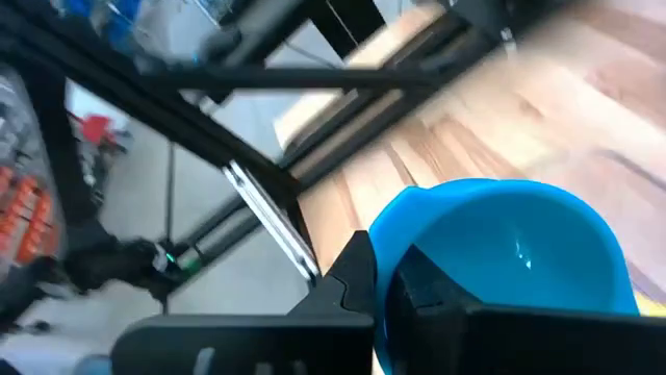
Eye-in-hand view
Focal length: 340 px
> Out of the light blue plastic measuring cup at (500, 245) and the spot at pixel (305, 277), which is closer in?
That's the light blue plastic measuring cup at (500, 245).
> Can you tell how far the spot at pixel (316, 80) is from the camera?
That's 34.1 centimeters.
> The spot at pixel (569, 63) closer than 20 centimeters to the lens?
No.
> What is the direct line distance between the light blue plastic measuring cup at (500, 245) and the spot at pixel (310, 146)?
Approximately 36.8 centimeters.
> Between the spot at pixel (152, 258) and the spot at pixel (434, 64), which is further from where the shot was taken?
The spot at pixel (152, 258).
